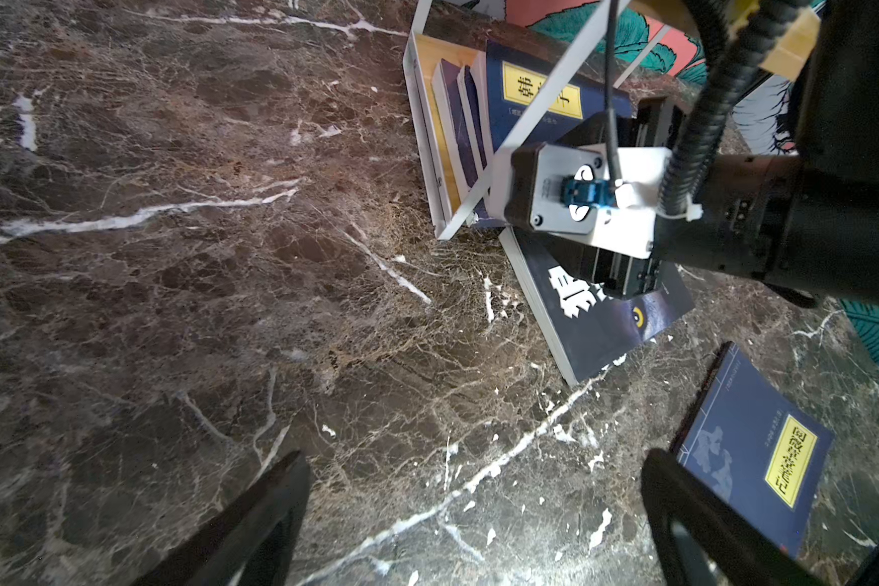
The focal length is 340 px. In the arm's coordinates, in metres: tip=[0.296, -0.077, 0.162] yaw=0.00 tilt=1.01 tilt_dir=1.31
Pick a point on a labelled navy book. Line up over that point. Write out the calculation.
Labelled navy book: at (752, 453)
Spot straight below the gripper: (378, 469)
Offset right in the image ≈ 0.368 m
Offset up in the image ≈ 0.010 m
Image right, in the arm's axes = (cos(yaw), sin(yaw)) = (cos(0.00), sin(0.00)) = (1.000, 0.000)
Image up, in the arm's axes = (-sin(yaw), cos(yaw)) = (0.000, 1.000)
Move = offset right × image right + offset up × image up = 0.368 × (1.000, 0.000) + 0.010 × (0.000, 1.000) = (0.368, 0.010) m
Goal = tip + move = (0.296, -0.077) + (0.368, 0.010) = (0.664, -0.067) m
Length of the move = √(0.368² + 0.010²) = 0.368 m
Already lined up (within 0.02 m)? 0.368 ≥ 0.02, so no
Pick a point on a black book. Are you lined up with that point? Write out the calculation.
Black book: at (601, 322)
Spot straight below the gripper: (378, 469)
Offset right in the image ≈ 0.191 m
Offset up in the image ≈ 0.113 m
Image right, in the arm's axes = (cos(yaw), sin(yaw)) = (cos(0.00), sin(0.00)) = (1.000, 0.000)
Image up, in the arm's axes = (-sin(yaw), cos(yaw)) = (0.000, 1.000)
Move = offset right × image right + offset up × image up = 0.191 × (1.000, 0.000) + 0.113 × (0.000, 1.000) = (0.191, 0.113) m
Goal = tip + move = (0.296, -0.077) + (0.191, 0.113) = (0.487, 0.036) m
Length of the move = √(0.191² + 0.113²) = 0.222 m
Lined up (within 0.02 m)? 0.222 ≥ 0.02, so no
